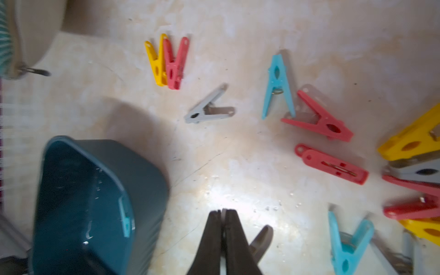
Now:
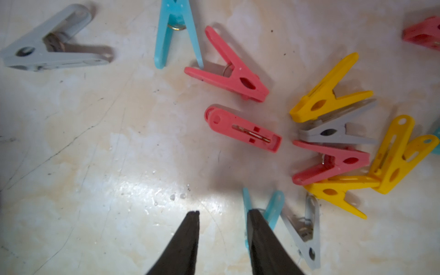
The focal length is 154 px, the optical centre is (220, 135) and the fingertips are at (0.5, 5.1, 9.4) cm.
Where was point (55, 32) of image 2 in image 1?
[208, 103]
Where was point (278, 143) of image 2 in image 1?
[365, 177]
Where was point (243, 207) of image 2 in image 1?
[328, 228]
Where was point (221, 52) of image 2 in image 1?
[310, 106]
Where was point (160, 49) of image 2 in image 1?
[266, 108]
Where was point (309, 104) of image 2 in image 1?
[399, 144]
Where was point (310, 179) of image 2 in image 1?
[406, 215]
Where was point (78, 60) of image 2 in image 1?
[218, 118]
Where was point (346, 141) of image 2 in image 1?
out of view
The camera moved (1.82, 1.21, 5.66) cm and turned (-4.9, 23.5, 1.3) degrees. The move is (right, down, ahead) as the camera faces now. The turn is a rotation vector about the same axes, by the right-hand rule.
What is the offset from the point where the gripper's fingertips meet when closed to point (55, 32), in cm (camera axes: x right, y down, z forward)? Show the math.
In image 1: (208, 103)
Lens distortion: small
Corrected for the turn = (208, 103) rotated by (4.9, -23.5, -1.3) degrees = (136, 85)
Parallax in x = 136 - 55 = 81 px
Pixels from centre = 136 - 220 = -84 px
Depth = (focal length × move right - pixels from centre × move ahead) / parallax = (154 × 1.82 - (-84) × 5.66) / 81 = (280.28 - (-475.44)) / 81 = 755.72 / 81 = 9.3 cm
Right of the camera ≈ -10.0 cm
Down from the camera ≈ -5.8 cm
Offset = (right, down, depth) - fingertips = (-10.0, -5.8, 9.3) - (0.5, 5.1, 9.4) = (-10.5, -10.9, -0.1) cm
If I closed now, would that point be between the fingertips? no
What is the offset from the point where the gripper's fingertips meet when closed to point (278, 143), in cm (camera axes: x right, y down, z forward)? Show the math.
In image 1: (365, 177)
Lens distortion: small, but non-square pixels can throw off triangulation
Depth ≈ 11.0 cm
Right of the camera = (x - centre x) × depth / focal length = (278 - 220) × 11.0 / 154 = 4.1 cm
Down from the camera = (y - centre y) × depth / focal length = (143 - 135) × 11.0 / 154 = 0.6 cm
Offset = (right, down, depth) - fingertips = (4.1, 0.6, 11.0) - (0.5, 5.1, 9.4) = (3.6, -4.5, 1.6) cm
If I closed now, would that point be between the fingertips? no
